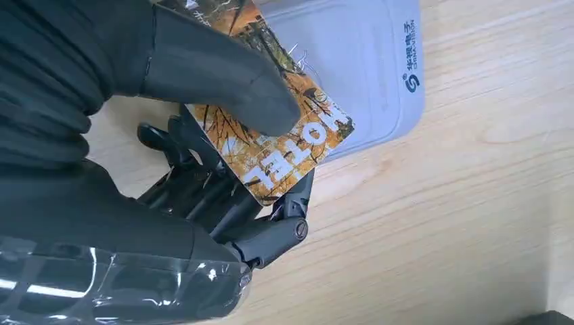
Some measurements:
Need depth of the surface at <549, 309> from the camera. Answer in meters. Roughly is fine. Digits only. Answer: 0.28
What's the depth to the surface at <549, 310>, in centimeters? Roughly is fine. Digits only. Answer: 28
